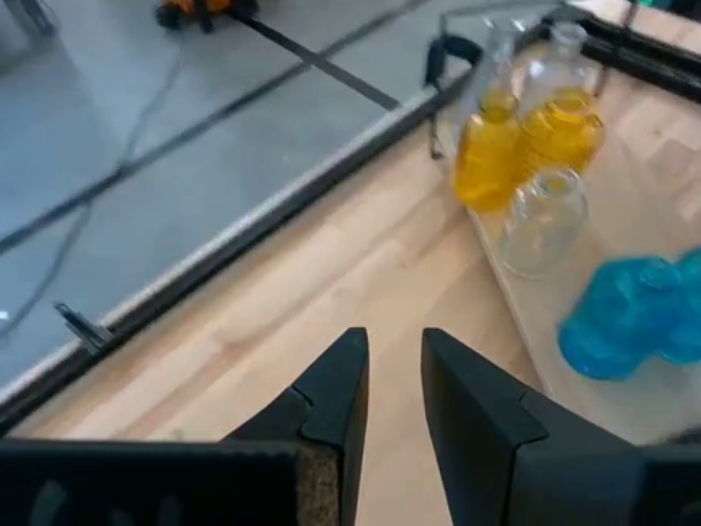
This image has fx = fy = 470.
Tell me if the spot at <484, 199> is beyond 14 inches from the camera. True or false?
true
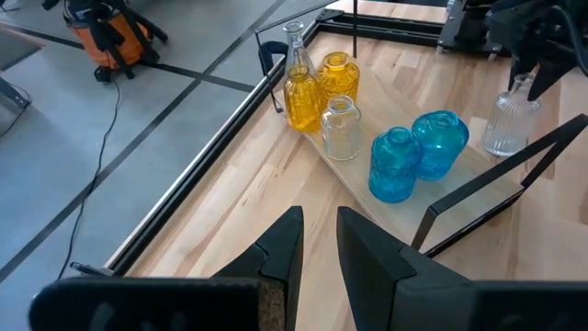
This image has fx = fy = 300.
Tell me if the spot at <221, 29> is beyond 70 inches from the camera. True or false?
true
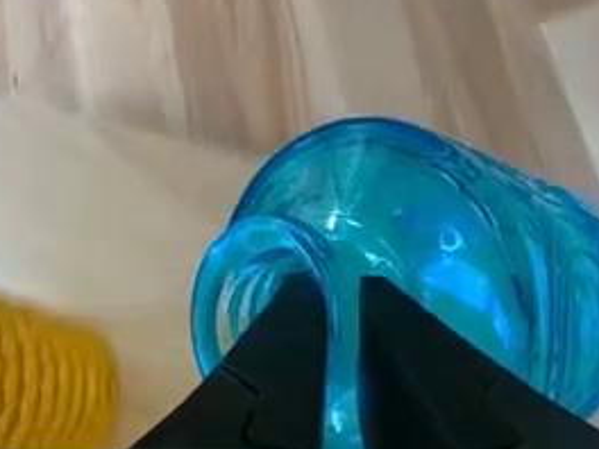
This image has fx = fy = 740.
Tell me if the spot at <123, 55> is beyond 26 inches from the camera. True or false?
false
